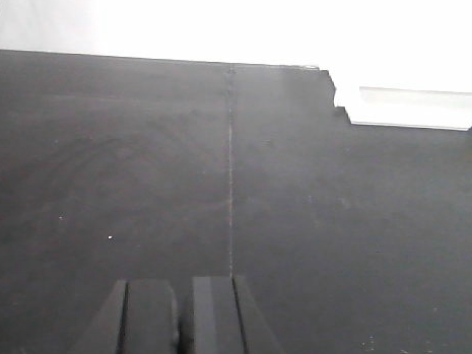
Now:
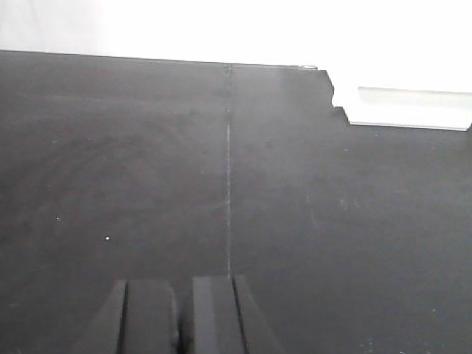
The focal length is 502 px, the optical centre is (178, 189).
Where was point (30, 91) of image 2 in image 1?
[33, 91]
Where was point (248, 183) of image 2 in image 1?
[249, 182]
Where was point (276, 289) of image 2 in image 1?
[278, 288]
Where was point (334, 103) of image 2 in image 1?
[336, 103]
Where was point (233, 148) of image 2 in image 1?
[235, 148]
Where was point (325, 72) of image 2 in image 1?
[327, 72]
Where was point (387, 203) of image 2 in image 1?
[388, 202]
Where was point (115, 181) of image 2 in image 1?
[117, 180]
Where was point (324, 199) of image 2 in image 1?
[325, 198]
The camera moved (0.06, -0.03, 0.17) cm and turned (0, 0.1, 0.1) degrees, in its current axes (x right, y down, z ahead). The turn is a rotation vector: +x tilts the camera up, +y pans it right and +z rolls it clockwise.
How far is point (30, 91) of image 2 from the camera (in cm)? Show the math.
In image 1: (33, 91)
Lens distortion: small
Corrected for the turn = (33, 91) rotated by (0, -0.1, -0.1) degrees = (32, 91)
Disparity in x = 32 − 30 = 2 px, too small to triangulate
Depth by eye ≈ 62.5 cm
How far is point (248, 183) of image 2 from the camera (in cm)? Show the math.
In image 1: (249, 182)
Lens distortion: small
Corrected for the turn = (249, 182) rotated by (0, -0.1, -0.1) degrees = (248, 182)
Disparity in y = 182 − 183 = -1 px, too small to triangulate
Depth by eye ≈ 45.6 cm
